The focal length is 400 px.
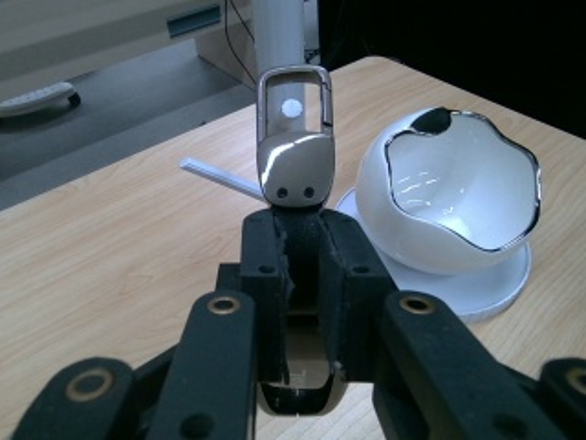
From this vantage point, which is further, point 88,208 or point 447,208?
point 88,208

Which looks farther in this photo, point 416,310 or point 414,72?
point 414,72

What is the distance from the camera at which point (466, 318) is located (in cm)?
31.4

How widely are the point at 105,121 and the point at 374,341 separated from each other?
179.6cm

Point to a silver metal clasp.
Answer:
(293,138)

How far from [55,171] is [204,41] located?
0.967 metres

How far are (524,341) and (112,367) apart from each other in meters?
0.329

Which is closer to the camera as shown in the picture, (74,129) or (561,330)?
(561,330)

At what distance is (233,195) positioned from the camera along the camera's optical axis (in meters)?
0.422

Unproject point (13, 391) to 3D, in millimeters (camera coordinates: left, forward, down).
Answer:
(208, 276, 128)

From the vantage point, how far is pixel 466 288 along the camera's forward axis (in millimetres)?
327

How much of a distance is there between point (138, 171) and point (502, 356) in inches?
15.73

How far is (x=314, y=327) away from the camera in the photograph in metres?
0.107

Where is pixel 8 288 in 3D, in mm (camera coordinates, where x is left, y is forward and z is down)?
(260, 338, 63)

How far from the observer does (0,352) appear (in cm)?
29.6

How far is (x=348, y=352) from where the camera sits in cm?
8.3

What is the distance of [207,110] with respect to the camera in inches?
65.62

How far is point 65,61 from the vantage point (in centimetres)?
121.1
